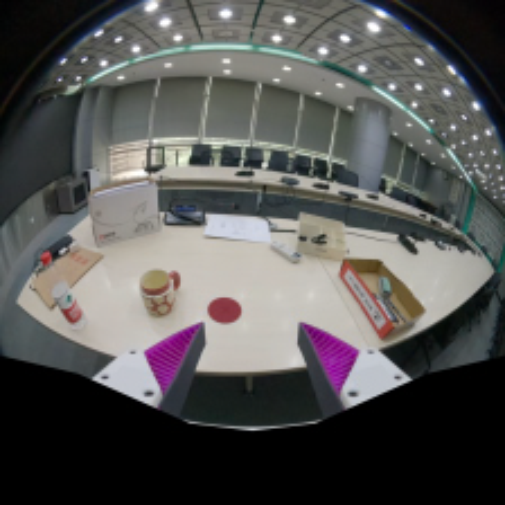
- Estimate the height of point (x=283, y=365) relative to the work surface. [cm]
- 0.0 centimeters
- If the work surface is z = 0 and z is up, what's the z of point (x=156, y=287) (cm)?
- 9.2 centimeters
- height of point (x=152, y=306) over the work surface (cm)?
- 4.1 centimeters
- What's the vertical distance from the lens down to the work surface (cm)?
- 40.2 centimeters
